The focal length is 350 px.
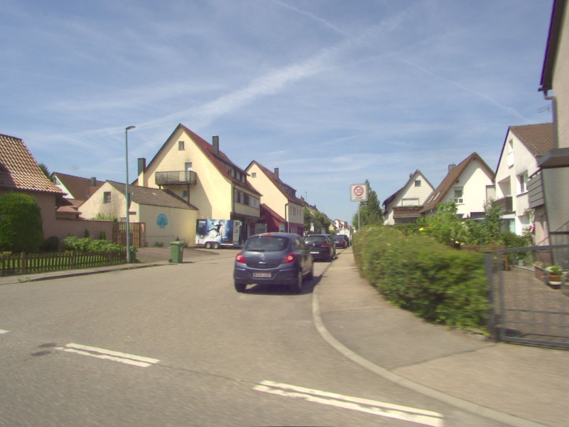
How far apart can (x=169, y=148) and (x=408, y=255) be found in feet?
114

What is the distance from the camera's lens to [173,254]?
18.5 m

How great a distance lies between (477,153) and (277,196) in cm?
2598

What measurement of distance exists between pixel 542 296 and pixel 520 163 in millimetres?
18544

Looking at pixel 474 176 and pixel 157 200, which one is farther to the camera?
pixel 474 176

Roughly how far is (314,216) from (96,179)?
42.5 m

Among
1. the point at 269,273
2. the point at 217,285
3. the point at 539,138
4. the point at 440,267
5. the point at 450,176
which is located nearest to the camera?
the point at 440,267

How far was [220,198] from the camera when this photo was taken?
35.2m

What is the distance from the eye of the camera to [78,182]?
6111 cm

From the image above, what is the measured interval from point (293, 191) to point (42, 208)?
42.1m

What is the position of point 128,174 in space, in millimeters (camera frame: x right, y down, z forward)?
(-7363, -1737, 16623)

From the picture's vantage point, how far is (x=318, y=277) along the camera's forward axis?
1196 cm

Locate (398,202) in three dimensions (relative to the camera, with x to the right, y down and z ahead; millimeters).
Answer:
(15044, -1403, 45651)

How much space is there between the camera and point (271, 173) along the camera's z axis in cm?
5838

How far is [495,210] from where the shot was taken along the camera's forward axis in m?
14.4

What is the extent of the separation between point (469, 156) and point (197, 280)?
33.9m

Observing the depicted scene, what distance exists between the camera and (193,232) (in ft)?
113

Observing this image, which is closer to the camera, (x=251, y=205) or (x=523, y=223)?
(x=523, y=223)

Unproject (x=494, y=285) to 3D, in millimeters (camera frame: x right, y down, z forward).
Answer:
(2694, 885, 4410)

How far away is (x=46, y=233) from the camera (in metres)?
19.4

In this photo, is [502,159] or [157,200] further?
[157,200]

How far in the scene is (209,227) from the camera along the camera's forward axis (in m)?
32.4

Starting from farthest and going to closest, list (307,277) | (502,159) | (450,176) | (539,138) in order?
(450,176) → (502,159) → (539,138) → (307,277)
